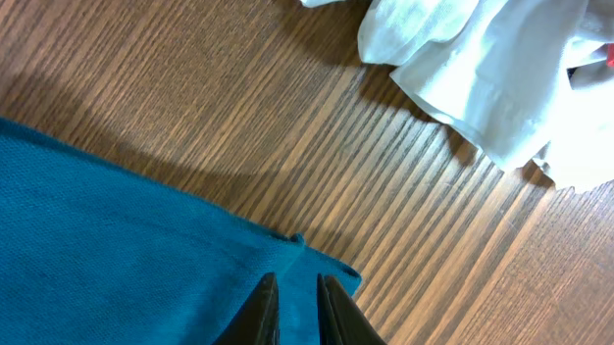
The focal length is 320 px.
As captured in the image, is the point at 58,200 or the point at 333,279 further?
the point at 58,200

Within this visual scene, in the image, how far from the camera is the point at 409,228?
171 mm

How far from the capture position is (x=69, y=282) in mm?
136

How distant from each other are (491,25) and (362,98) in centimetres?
6.0

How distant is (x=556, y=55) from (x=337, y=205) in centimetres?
10.9

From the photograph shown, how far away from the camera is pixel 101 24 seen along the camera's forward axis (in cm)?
12.8

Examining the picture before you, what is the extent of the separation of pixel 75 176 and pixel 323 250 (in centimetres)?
11.5

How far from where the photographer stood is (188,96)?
5.46 inches

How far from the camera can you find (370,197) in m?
0.164

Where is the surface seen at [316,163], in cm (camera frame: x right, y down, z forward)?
(0.5, -0.4, 15.5)

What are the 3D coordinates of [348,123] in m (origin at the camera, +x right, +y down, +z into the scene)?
(0.020, -0.024, 0.155)

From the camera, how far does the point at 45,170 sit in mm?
125

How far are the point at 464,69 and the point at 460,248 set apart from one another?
0.100 meters

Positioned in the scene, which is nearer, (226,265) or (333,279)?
(333,279)

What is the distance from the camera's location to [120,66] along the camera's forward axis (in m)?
0.132

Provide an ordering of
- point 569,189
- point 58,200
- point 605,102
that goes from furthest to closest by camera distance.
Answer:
point 569,189 → point 605,102 → point 58,200

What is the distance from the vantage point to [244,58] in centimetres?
14.1

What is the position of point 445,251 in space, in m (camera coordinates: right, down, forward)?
(0.078, 0.044, 0.178)

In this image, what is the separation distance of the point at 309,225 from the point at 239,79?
0.077 meters

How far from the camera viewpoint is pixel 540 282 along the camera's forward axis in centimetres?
19.6

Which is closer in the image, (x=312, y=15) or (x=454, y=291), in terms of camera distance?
(x=312, y=15)

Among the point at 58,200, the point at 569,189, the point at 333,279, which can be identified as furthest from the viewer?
the point at 569,189

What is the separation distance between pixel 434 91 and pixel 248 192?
0.094m
